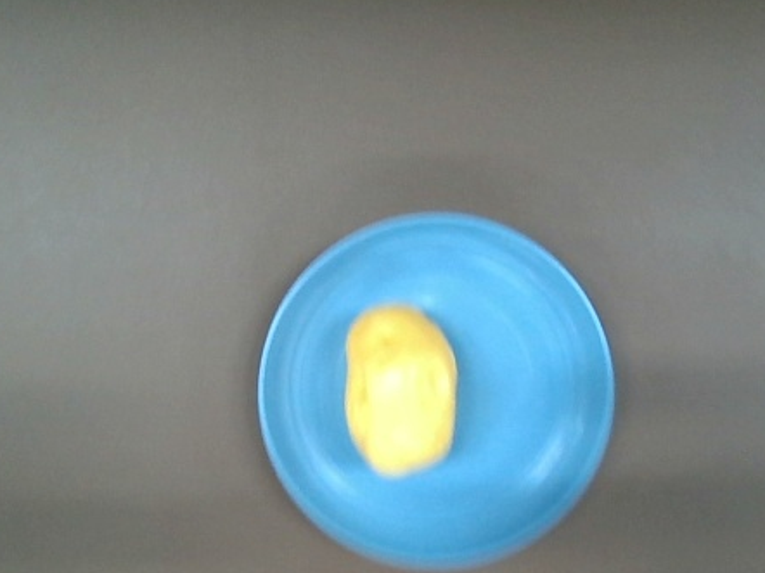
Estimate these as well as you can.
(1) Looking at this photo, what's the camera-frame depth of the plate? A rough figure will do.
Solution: 15 in.
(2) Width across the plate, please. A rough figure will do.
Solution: 8 in.
